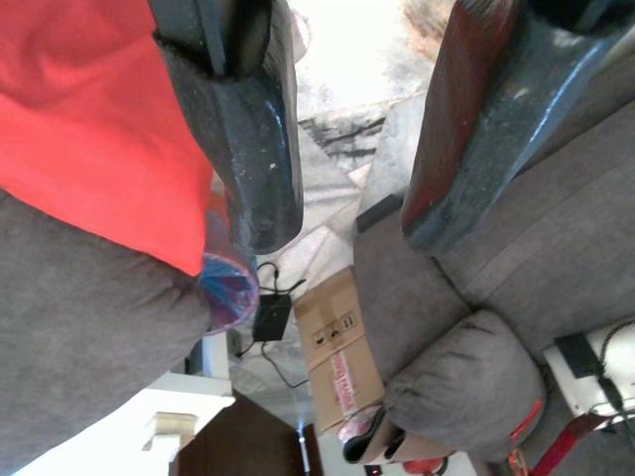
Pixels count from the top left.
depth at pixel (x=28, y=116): 11.3in
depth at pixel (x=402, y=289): 34.3in
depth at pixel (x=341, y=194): 40.7in
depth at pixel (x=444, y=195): 2.9in
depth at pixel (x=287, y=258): 45.5in
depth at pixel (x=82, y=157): 12.3in
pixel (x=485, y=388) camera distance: 28.2in
